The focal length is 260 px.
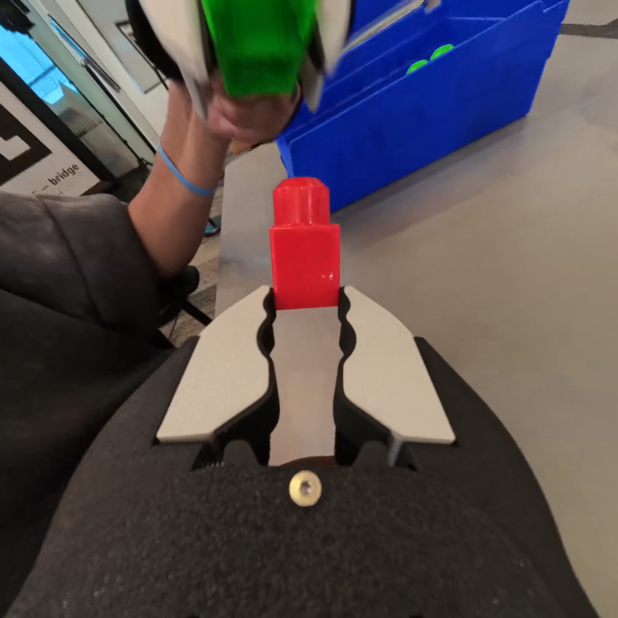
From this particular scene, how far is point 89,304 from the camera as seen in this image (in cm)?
31.1

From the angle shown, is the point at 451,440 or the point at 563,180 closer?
the point at 451,440

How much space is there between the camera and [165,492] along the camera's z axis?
0.048m

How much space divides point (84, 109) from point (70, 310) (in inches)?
185.08

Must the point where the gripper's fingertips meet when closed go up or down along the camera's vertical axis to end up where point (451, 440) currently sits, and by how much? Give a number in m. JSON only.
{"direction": "down", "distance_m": 0.041}

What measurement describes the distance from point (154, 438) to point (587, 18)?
0.696 m

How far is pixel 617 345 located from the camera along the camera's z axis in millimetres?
155

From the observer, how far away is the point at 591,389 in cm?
14.8

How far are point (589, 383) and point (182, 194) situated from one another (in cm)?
37.9

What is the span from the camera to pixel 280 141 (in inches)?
16.50

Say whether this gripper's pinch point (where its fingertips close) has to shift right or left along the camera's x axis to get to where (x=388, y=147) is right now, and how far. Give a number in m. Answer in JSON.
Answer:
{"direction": "right", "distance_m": 0.091}

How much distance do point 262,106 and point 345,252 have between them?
0.512 ft

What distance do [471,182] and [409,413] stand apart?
305mm

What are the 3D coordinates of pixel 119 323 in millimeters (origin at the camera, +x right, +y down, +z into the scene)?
(-252, 20, 345)

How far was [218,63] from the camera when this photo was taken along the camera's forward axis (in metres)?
0.097

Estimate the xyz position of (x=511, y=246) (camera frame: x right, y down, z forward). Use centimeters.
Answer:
(17.1, -5.2, 21.8)

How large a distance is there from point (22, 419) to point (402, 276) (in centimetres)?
37.8

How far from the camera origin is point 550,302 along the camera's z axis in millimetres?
182

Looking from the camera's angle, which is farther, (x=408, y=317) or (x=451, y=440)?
(x=408, y=317)

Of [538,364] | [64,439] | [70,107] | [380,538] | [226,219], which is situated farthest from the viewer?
[70,107]

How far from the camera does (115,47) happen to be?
3.427m

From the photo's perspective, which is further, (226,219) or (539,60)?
(226,219)

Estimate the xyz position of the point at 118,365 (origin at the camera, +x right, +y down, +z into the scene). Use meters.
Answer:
(-0.245, 0.072, 0.333)

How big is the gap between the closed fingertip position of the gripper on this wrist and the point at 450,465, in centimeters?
10.2

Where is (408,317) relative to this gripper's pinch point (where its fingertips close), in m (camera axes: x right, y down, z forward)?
(0.084, 0.017, 0.074)

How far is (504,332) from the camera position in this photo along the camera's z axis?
0.183m

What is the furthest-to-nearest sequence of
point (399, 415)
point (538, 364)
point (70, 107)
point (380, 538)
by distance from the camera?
1. point (70, 107)
2. point (538, 364)
3. point (399, 415)
4. point (380, 538)
